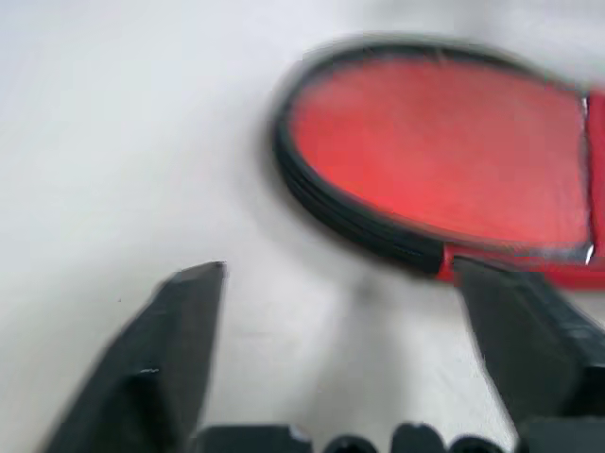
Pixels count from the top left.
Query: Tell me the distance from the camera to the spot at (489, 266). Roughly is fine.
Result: In this image, the depth of the spot at (489, 266) is roughly 9 cm.
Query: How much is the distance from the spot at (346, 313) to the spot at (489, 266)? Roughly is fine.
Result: In the real scene, the spot at (346, 313) and the spot at (489, 266) are separated by 6 cm, point to point.
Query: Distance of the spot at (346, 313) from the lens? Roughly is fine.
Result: Looking through the camera, the spot at (346, 313) is about 14 cm away.
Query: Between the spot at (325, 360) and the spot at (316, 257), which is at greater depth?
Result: Of the spot at (325, 360) and the spot at (316, 257), the one farther from the camera is the spot at (316, 257).
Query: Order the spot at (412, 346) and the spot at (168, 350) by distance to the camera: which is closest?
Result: Between the spot at (412, 346) and the spot at (168, 350), the one closer to the camera is the spot at (168, 350).
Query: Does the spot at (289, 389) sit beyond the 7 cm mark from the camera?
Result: yes
